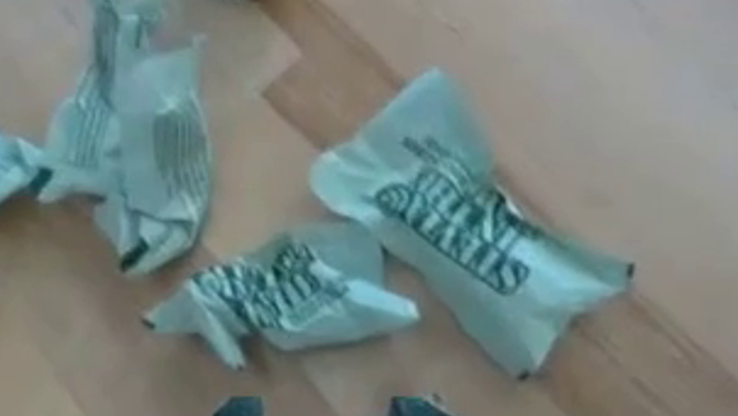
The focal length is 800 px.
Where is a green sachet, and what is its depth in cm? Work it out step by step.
Location: (404, 182)
Opposite edges: (369, 123), (566, 324)
Apparent size = √((566 − 369)² + (324 − 123)²) = 281 px
Physical size ≈ 5.4 cm
Depth = focal length × physical size ÷ apparent size = 800 × 5.4 ÷ 281 = 15.4 cm
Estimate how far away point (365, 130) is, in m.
0.161
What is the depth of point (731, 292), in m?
0.142
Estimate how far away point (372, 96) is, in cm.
17.0
